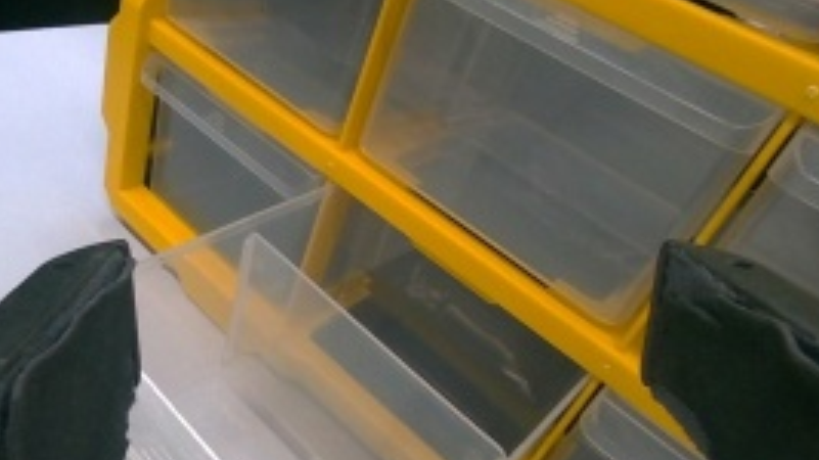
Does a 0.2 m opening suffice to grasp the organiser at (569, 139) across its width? yes
